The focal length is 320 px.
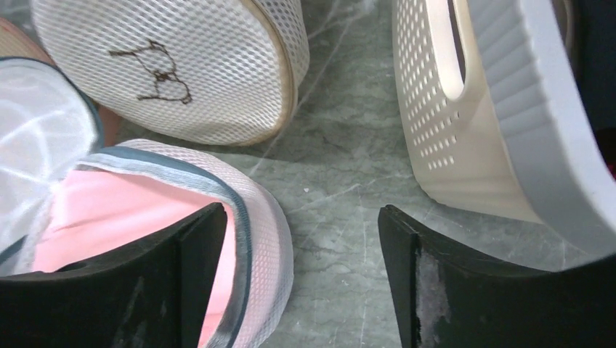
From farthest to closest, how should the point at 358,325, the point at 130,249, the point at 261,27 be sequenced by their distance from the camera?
the point at 358,325
the point at 261,27
the point at 130,249

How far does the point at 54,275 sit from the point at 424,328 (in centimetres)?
9.2

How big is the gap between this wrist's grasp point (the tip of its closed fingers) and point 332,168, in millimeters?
136

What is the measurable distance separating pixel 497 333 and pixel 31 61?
32.9 centimetres

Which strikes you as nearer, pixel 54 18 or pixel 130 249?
pixel 130 249

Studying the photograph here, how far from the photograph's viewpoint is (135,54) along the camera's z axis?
0.191 m

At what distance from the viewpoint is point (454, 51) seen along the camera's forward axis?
15.0 cm

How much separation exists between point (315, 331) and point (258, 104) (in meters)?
0.197

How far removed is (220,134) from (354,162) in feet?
0.385

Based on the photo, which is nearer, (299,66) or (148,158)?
(148,158)

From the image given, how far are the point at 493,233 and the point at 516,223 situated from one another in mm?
22

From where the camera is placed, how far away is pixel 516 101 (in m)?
0.097

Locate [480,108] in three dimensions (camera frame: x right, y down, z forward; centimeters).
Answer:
(7.0, -2.7, 13.2)

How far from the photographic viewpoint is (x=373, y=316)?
0.272 metres

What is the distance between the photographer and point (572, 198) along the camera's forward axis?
0.088 m

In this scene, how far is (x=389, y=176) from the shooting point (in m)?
0.280

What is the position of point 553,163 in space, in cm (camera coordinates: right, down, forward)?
(6.9, -0.3, 8.9)

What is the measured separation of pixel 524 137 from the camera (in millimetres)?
97

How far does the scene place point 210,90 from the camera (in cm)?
21.6

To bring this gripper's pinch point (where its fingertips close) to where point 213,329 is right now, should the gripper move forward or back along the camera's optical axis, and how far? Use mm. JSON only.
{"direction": "forward", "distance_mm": 24}

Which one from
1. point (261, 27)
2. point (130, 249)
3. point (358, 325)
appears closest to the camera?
point (130, 249)

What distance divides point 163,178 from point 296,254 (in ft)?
0.449

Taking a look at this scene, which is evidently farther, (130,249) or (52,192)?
(52,192)

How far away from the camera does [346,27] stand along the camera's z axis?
290mm

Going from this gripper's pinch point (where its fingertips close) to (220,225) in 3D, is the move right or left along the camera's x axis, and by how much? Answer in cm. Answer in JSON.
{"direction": "left", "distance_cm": 3.7}

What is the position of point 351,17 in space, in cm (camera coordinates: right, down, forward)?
(3.5, -14.4, 29.1)

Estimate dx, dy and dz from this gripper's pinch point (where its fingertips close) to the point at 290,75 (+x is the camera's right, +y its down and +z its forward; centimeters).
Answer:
(-0.9, -7.9, 4.6)
